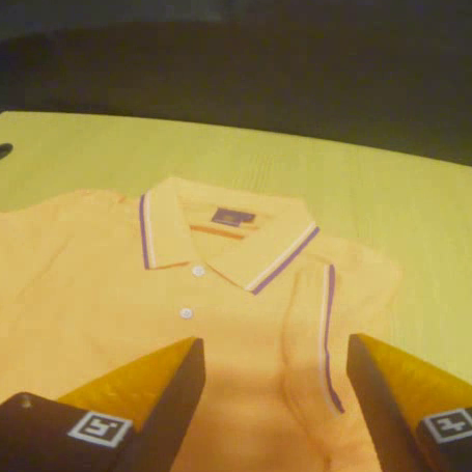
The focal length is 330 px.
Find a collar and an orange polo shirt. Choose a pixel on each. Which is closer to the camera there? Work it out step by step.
Collar: pixel (253, 261), depth: about 26.4 cm
Orange polo shirt: pixel (101, 275), depth: about 23.7 cm
Comparison: 23.7 < 26.4
Closer to the camera: orange polo shirt
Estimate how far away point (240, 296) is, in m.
0.24
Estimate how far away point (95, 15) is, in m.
0.34
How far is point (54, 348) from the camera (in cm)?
18.0
